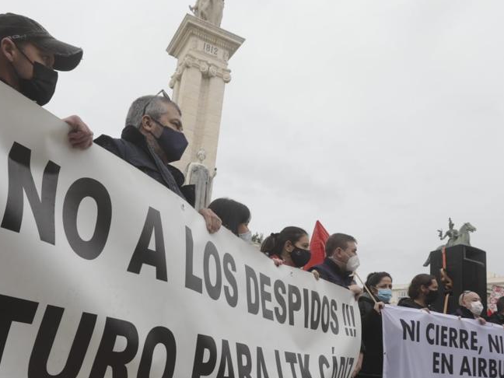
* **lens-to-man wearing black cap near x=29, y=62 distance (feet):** 4.5
